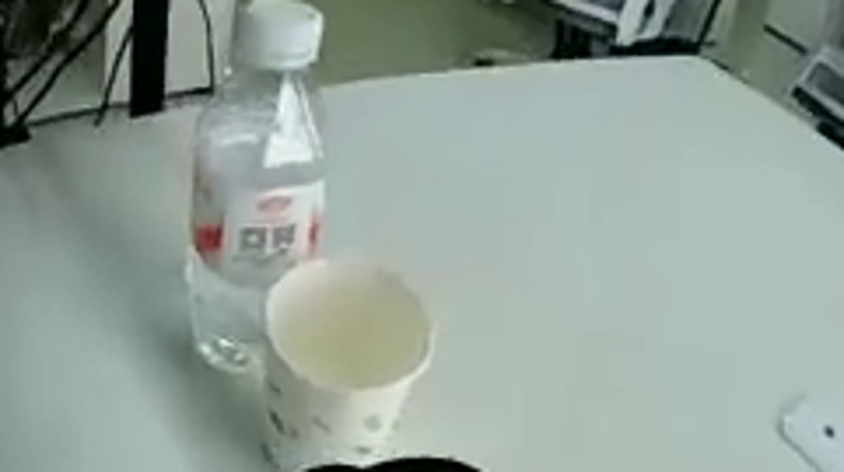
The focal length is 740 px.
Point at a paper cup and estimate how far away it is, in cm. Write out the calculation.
Pixel: (348, 326)
Endpoints: (264, 365), (425, 365)
Apparent size = 425 − 264 = 161 px
Actual size ≈ 6.1 cm
Distance = focal length × actual size / apparent size = 740 × 6.1 / 161 = 28.0 cm
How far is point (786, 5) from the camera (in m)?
4.427
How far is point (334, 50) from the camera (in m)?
2.516
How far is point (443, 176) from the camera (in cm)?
54.8
